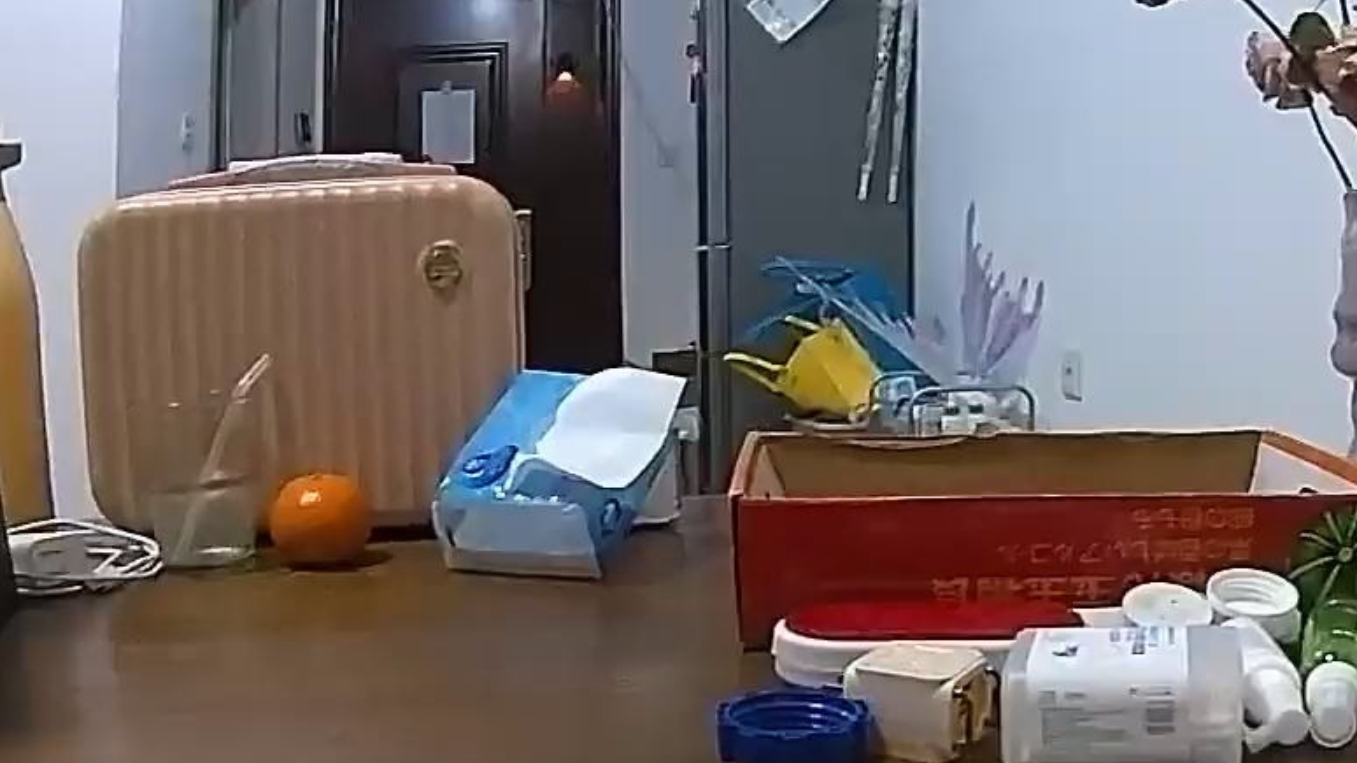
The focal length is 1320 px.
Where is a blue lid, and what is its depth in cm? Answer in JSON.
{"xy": [791, 732], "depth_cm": 43.9}
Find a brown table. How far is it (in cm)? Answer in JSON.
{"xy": [528, 711], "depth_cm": 51.2}
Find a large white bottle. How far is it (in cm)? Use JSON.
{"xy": [1115, 702], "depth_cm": 42.7}
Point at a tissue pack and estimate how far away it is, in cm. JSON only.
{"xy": [554, 474], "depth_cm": 70.3}
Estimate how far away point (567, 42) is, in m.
4.867
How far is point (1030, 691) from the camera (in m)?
0.434
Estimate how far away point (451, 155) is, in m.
4.859
